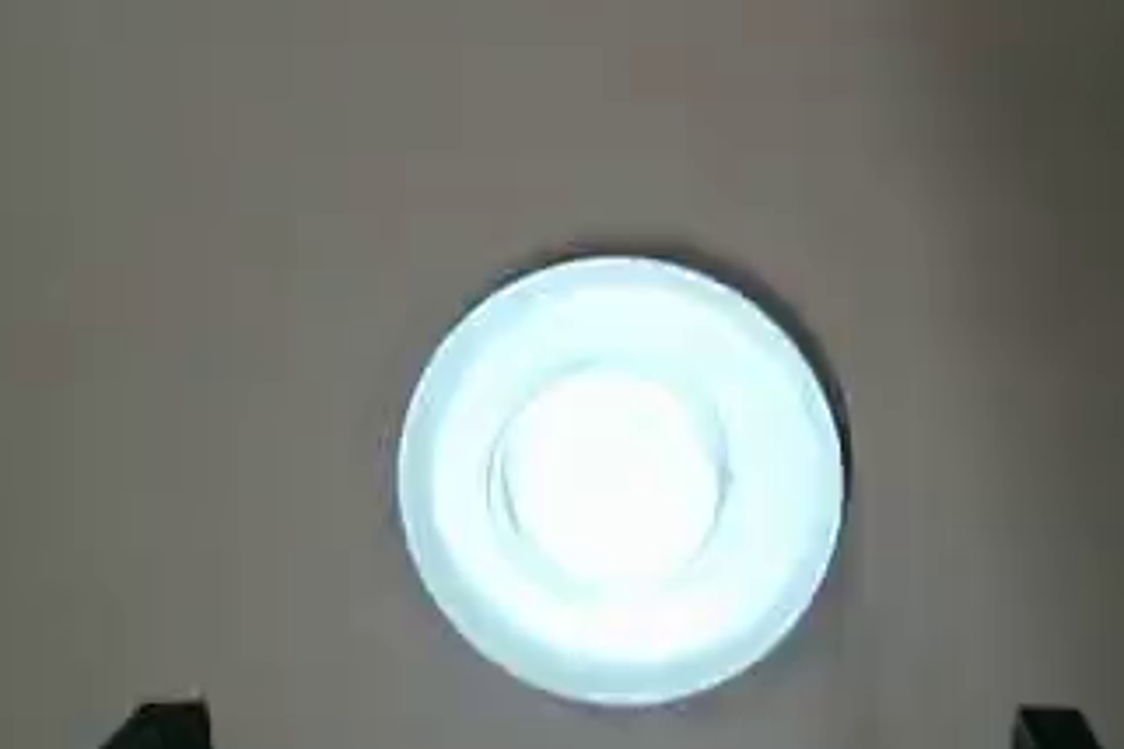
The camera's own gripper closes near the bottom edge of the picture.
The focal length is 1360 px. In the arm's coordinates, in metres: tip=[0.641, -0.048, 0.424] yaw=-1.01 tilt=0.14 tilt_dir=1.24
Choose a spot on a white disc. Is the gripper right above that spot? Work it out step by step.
White disc: pixel (621, 453)
Where the gripper would land: (778, 392)
Offset right in the picture ≈ -0.068 m
Offset up in the picture ≈ -0.027 m
Picture right, in the arm's axes = (cos(yaw), sin(yaw)) = (cos(-1.01), sin(-1.01)) = (0.532, -0.847)
Picture up, in the arm's axes = (-sin(yaw), cos(yaw)) = (0.847, 0.532)
Move = offset right × picture right + offset up × picture up = -0.068 × (0.532, -0.847) + (-0.027) × (0.847, 0.532) = (-0.059, 0.043) m
New position = tip + move = (0.641, -0.048) + (-0.059, 0.043) = (0.582, -0.005) m
Distance to move = √((-0.059)² + 0.043²) = 0.073 m
Lined up (within 0.02 m)? 0.073 ≥ 0.02, so no
